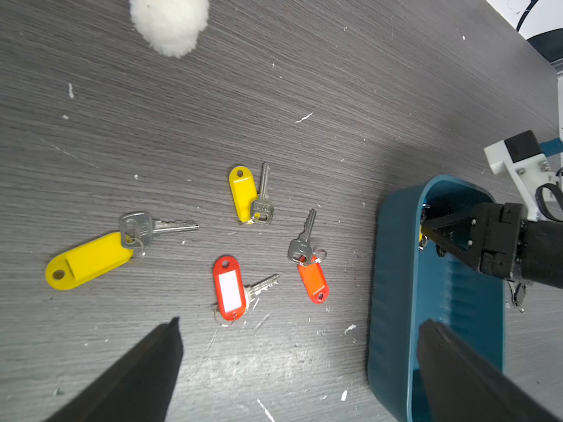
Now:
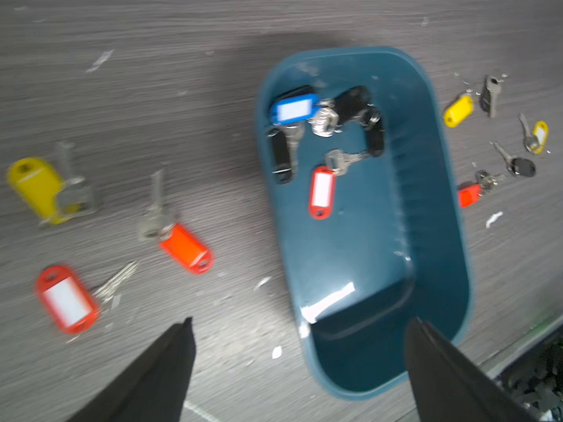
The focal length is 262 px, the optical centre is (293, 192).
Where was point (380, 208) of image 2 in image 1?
[435, 298]
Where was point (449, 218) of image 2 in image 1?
[495, 326]
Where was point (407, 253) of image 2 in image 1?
hidden
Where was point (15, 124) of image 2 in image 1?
[242, 138]
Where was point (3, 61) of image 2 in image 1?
[251, 93]
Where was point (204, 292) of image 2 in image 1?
[313, 321]
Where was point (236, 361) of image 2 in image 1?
[317, 391]
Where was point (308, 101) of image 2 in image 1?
hidden
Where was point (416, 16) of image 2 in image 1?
[479, 166]
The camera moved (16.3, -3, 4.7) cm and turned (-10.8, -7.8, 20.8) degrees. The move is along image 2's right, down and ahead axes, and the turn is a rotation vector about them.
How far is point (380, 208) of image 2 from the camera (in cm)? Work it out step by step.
Same point in image 1: (435, 298)
Lens distortion: small, but non-square pixels can throw off triangulation
Estimated depth ≈ 27.9 cm
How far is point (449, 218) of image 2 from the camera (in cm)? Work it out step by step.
Same point in image 1: (495, 326)
Lens distortion: small, but non-square pixels can throw off triangulation
Estimated depth ≈ 23.7 cm
